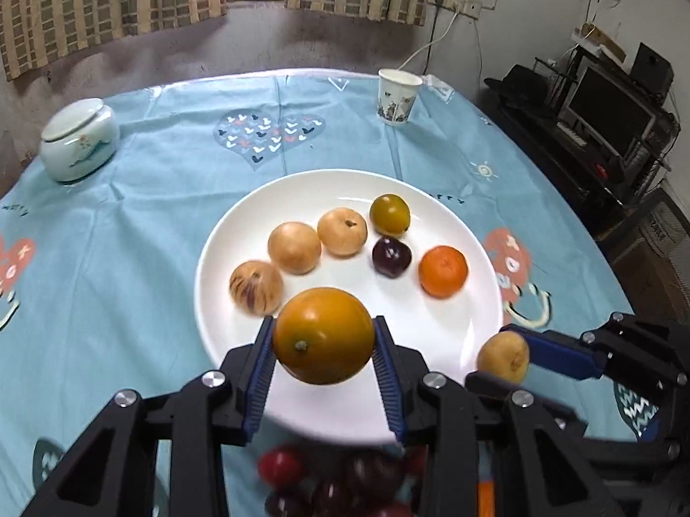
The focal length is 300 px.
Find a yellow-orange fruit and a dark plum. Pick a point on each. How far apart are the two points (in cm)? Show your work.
Yellow-orange fruit: pixel (323, 335), depth: about 9.2 cm
Dark plum: pixel (390, 256), depth: about 25.3 cm
Difference in the image plane: about 6.1 cm
Depth difference = 25.3 - 9.2 = 16.1 cm
Distance = sqrt(difference in the image plane^2 + depth difference^2) = sqrt(6.1^2 + 16.1^2) = 17.2 cm
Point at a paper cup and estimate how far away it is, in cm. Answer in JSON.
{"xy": [397, 97], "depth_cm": 41.9}
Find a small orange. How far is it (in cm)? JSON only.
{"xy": [443, 271], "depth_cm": 23.8}
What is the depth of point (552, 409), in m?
0.076
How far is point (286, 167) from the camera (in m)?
0.365
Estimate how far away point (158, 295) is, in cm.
23.5
